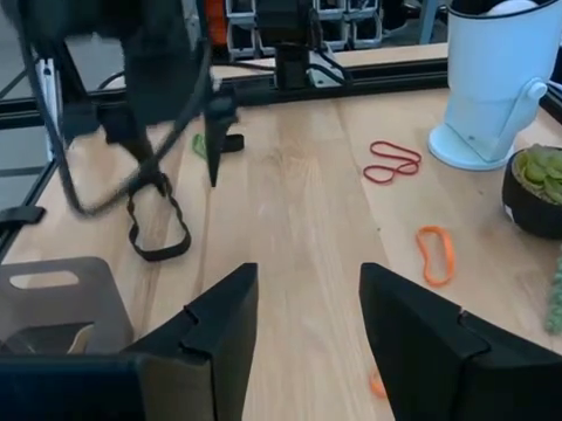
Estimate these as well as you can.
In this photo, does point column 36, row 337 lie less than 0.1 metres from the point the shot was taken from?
nope
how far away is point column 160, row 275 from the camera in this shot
0.382 metres
